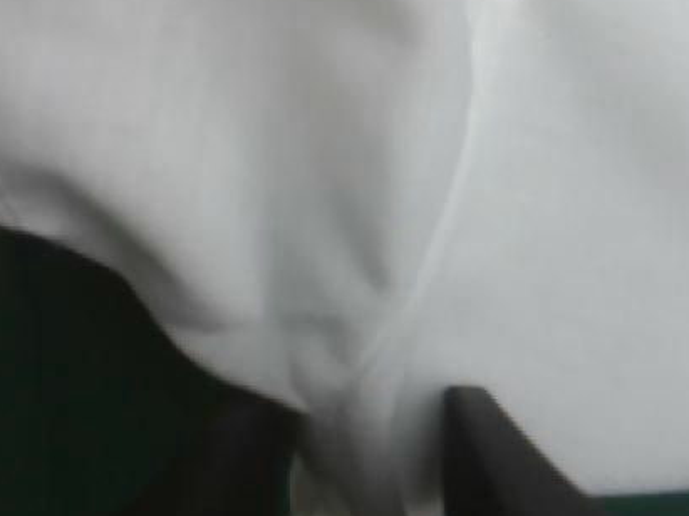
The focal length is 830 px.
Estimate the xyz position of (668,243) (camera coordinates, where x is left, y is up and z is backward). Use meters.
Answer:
(-0.053, 0.002, -0.136)

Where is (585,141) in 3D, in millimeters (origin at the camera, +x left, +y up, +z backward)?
(-38, 18, -130)

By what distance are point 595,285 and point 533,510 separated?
5.8 cm

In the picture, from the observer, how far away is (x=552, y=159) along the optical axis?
0.425ft

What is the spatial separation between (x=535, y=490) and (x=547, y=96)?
0.064 m

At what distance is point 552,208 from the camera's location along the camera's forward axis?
0.429ft

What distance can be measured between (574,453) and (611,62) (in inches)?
2.49

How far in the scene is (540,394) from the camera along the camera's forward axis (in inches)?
5.27

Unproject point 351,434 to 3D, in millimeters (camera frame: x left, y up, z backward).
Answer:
(-1, -26, -122)

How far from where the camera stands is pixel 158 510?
8.5cm

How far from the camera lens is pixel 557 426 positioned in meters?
0.135

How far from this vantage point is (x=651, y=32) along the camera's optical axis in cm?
12.6

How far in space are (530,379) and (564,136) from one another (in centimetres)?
3.9

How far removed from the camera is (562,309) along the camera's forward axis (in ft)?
0.439

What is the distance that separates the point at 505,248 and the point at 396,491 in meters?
0.041

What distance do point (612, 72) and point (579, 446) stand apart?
0.061 metres

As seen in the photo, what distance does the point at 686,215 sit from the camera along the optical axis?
13.5 cm

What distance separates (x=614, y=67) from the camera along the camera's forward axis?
0.127m
